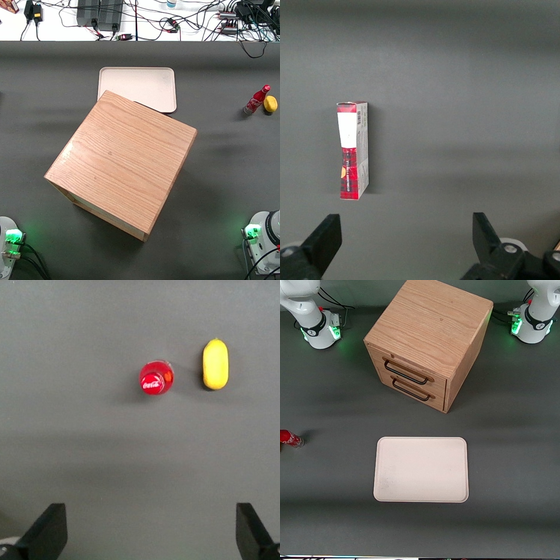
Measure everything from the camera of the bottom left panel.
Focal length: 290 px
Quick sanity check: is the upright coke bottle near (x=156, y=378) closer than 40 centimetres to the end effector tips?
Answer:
yes
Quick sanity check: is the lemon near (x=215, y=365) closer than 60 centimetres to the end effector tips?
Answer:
yes
